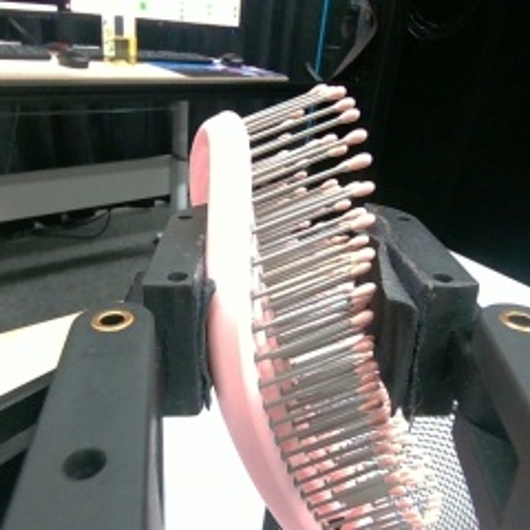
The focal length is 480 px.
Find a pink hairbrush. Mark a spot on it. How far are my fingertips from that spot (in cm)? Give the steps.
Where the fingertips would meet: at (279, 244), depth ~ 10.8 cm
Pink hairbrush: at (341, 473), depth ~ 9.6 cm
Forward = object depth - fingertip depth = 9.6 - 10.8 = -1.2 cm
Right of the fingertips ~ 1.2 cm
Down from the fingertips ~ 4.6 cm
Total distance = sqrt(forward**2 + right**2 + down**2) = sqrt((-1.2)**2 + 1.2**2 + 4.6**2) = 4.9 cm
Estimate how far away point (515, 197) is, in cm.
120.3
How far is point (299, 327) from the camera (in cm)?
9.2
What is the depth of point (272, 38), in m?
2.178
